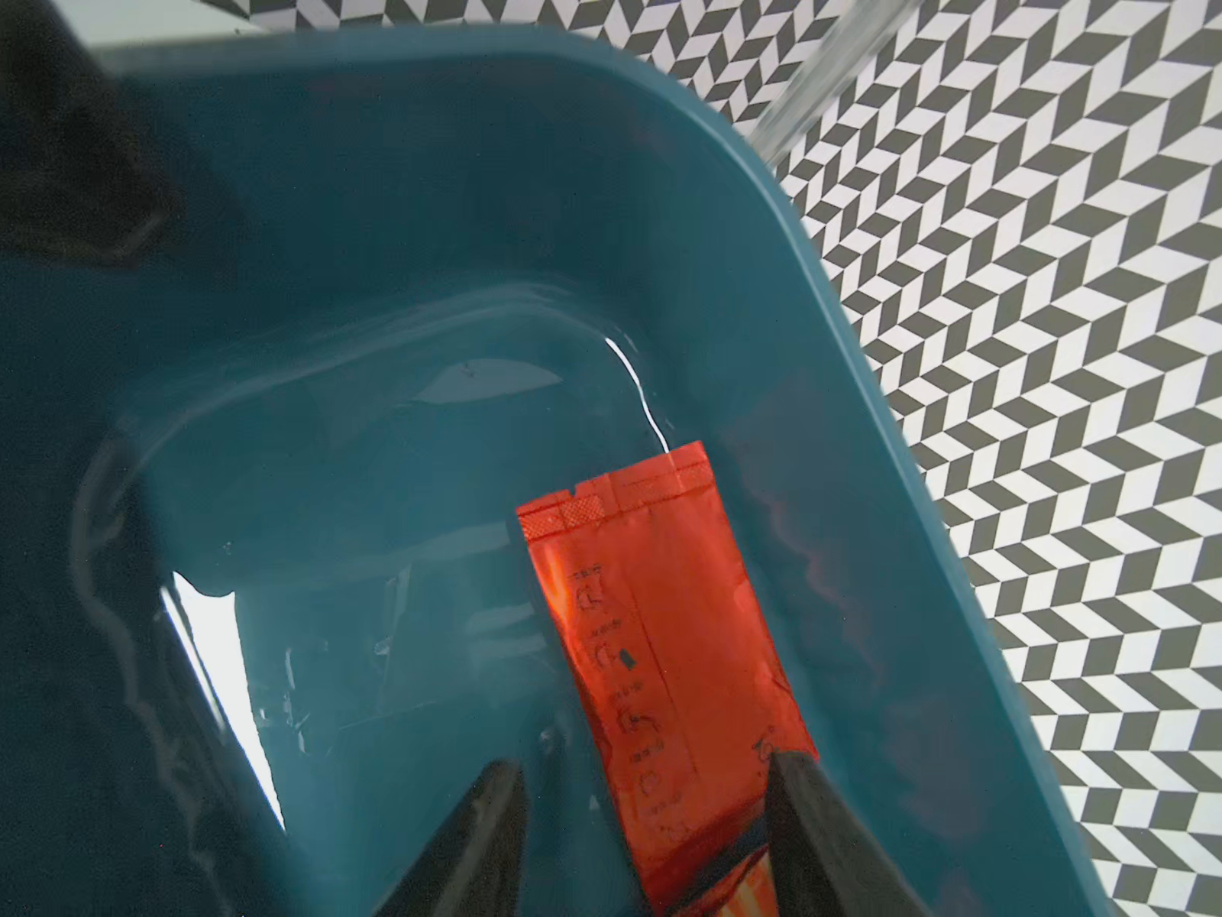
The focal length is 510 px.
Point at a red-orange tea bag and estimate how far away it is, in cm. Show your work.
Pixel: (632, 545)
Endpoints: (586, 711), (771, 643)
Size in pixels = sqrt((771 - 586)^2 + (711 - 643)^2) = 197 px
True size: about 5.2 cm
Distance from the camera = focal length * true size / size in pixels = 510 * 5.2 / 197 = 13.5 cm
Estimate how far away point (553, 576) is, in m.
0.129
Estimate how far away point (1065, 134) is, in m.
0.360
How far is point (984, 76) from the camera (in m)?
0.399
